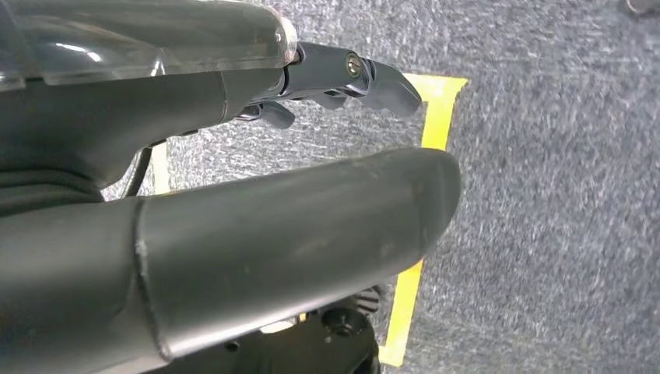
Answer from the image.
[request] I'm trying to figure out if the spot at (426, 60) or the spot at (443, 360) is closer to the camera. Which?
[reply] the spot at (426, 60)
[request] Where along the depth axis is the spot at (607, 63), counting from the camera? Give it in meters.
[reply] approx. 0.119 m
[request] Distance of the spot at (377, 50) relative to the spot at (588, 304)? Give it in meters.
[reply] approx. 0.139 m
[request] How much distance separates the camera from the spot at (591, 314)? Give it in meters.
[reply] approx. 0.143 m
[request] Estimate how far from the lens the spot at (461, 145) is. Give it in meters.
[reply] approx. 0.142 m
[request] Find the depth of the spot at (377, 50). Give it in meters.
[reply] approx. 0.138 m
